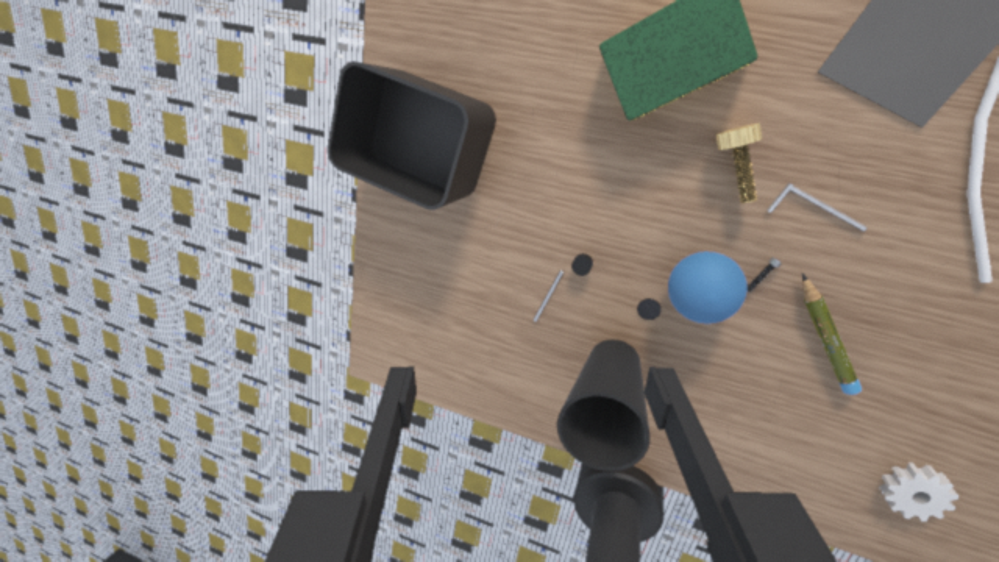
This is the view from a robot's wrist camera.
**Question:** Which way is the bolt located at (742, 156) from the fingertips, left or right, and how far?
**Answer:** Right by 16.6 centimeters

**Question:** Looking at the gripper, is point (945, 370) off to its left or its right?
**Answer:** Right

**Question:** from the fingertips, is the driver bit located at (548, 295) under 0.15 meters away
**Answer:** No

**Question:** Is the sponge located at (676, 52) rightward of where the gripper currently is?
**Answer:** Yes

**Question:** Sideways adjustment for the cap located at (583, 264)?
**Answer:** Right by 6.2 centimeters

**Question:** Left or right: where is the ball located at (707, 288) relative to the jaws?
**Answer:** Right

